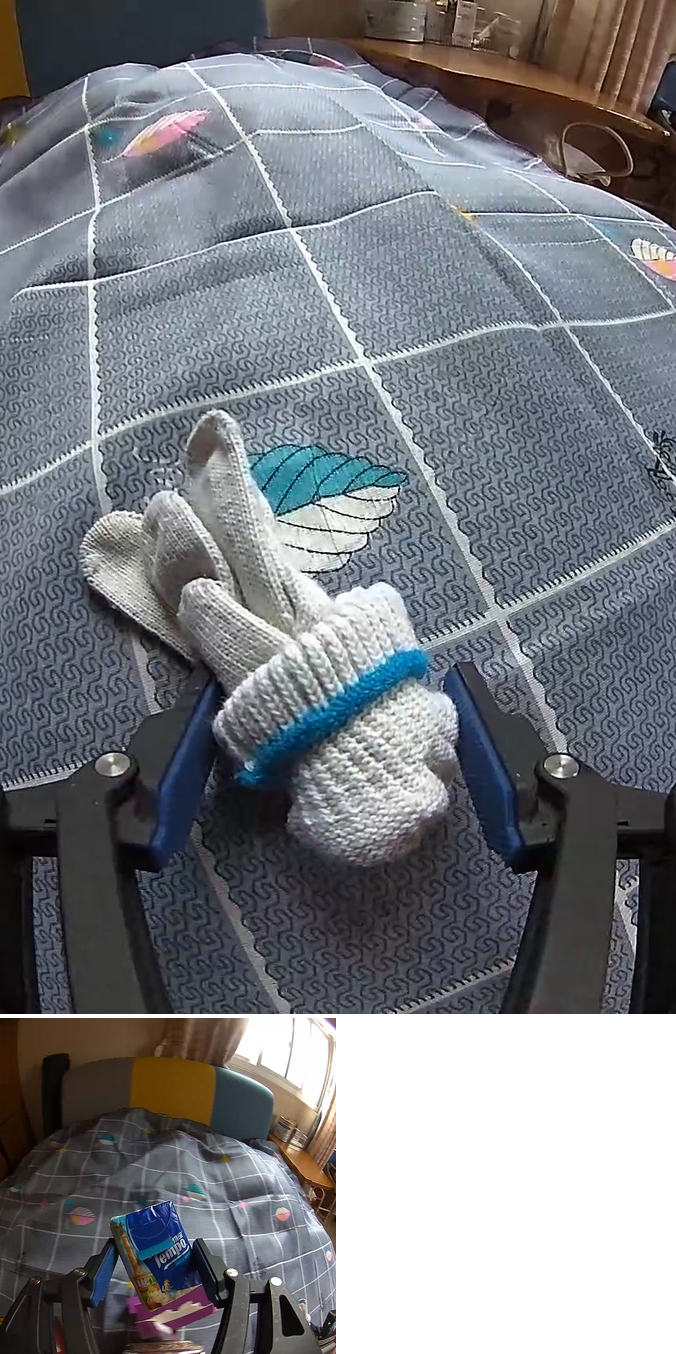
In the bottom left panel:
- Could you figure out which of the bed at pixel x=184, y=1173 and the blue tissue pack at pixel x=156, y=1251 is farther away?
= bed
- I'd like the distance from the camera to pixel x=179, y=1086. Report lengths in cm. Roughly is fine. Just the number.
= 62
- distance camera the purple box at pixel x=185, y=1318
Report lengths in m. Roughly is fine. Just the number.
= 0.13
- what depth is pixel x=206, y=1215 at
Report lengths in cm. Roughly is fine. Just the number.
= 43
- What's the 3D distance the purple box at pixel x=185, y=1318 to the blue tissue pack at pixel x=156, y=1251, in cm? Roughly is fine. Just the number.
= 12
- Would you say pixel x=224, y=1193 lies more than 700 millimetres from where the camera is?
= no
